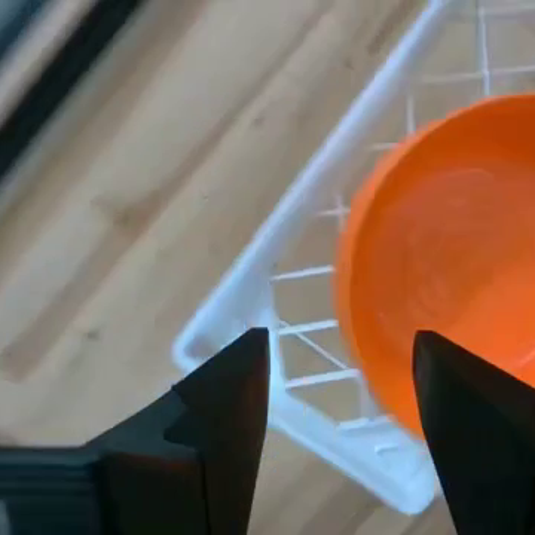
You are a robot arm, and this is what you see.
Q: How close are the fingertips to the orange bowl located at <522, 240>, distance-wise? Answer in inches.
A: 4.5 in
